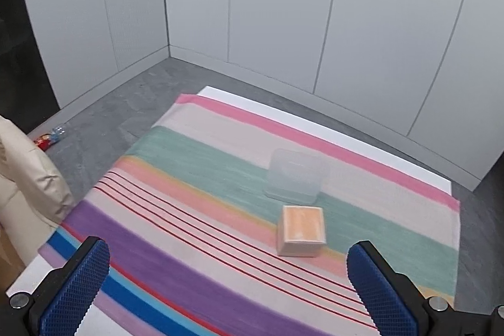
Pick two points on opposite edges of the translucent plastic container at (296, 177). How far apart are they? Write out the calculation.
True size ≈ 7.9 cm
Edge pixels: (268, 172), (321, 183)
Apparent size = sqrt((321 - 268)^2 + (183 - 172)^2) = 54 px
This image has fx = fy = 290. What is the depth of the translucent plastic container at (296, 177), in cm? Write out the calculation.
Distance = focal length * true size / apparent size = 290 * 7.9 / 54 = 42.4 cm
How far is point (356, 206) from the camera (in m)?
0.395
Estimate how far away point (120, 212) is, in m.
0.382
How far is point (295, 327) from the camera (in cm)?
28.0
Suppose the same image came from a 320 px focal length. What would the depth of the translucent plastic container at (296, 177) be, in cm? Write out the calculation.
Distance = focal length * true size / apparent size = 320 * 7.9 / 54 = 46.8 cm
